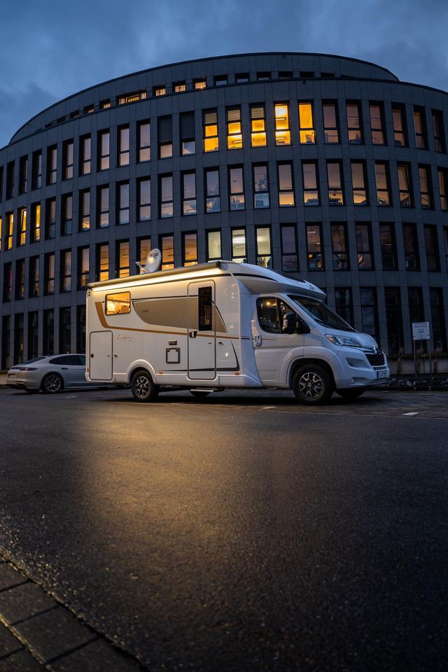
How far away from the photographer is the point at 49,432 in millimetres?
6316

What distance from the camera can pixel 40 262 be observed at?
104 feet

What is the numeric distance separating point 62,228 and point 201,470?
3063 cm

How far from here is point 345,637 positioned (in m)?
1.50

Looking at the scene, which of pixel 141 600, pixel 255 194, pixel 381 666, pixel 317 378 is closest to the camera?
pixel 381 666

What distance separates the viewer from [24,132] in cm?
3978

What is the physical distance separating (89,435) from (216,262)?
576 centimetres

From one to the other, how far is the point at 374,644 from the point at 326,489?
5.98 ft

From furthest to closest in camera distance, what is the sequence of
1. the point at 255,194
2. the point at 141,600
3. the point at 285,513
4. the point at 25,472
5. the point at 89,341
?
the point at 255,194
the point at 89,341
the point at 25,472
the point at 285,513
the point at 141,600

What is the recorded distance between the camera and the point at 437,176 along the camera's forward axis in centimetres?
2827

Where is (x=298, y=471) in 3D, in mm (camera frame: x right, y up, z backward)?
(609, -1107, -3830)

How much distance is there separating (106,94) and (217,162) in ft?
40.7

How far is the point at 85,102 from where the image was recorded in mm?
34781

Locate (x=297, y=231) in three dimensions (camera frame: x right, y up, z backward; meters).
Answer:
(4.19, 5.93, -26.56)

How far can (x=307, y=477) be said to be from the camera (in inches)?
142

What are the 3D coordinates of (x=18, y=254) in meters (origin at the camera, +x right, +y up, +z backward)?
(-14.56, 5.78, -33.22)

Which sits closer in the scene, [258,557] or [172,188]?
[258,557]

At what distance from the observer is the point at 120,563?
2.12 m

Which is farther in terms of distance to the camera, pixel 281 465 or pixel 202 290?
pixel 202 290

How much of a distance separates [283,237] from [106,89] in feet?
60.0

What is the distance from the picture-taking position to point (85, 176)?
101ft

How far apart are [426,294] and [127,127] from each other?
21423 mm

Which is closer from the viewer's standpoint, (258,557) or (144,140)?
(258,557)
